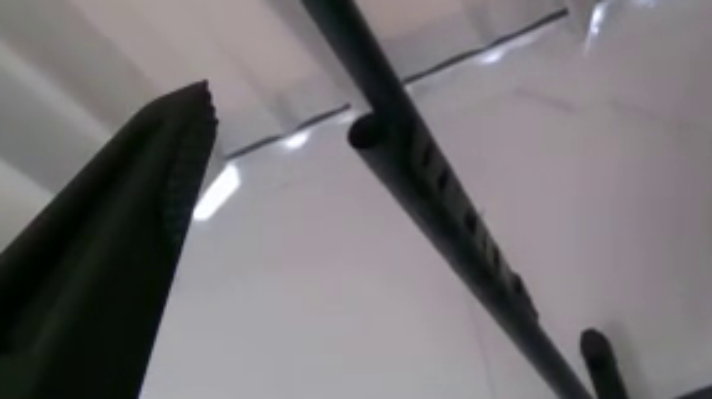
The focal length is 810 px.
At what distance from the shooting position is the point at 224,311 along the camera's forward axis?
4.676 feet

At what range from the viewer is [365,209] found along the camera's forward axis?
140.5cm

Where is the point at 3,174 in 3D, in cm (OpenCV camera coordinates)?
(-58.3, -4.6, 142.9)

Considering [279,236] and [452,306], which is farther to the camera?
[279,236]

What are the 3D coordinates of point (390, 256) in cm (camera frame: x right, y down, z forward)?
(6.3, 9.1, 133.2)

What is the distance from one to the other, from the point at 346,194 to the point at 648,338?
0.588m

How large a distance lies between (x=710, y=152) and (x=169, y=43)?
0.892 meters

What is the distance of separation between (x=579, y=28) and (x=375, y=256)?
533 millimetres

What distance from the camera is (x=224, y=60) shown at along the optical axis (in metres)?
1.427

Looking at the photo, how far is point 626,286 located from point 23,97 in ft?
3.302

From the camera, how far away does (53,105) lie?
4.645 feet

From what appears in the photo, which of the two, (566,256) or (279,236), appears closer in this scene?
(566,256)

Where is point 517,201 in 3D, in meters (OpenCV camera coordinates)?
(0.262, 0.003, 1.277)

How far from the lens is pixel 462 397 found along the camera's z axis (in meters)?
1.152

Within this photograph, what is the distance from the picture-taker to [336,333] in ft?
4.272

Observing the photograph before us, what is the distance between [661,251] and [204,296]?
778 mm

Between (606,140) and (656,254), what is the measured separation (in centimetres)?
22.3

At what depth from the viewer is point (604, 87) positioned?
51.60 inches

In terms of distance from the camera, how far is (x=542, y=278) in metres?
1.187

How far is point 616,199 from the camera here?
47.03 inches
